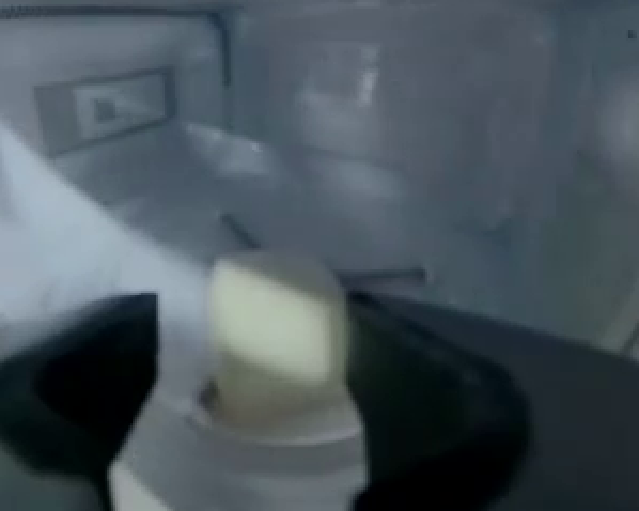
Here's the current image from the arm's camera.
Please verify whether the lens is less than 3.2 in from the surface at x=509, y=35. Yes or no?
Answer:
No.
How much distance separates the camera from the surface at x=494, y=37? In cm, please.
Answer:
Roughly 18.6 cm.
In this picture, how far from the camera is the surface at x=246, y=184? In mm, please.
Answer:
Roughly 285 mm.
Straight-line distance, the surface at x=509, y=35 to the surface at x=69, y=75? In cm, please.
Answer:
Roughly 31.1 cm.
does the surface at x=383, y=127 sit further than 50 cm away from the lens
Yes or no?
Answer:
No.
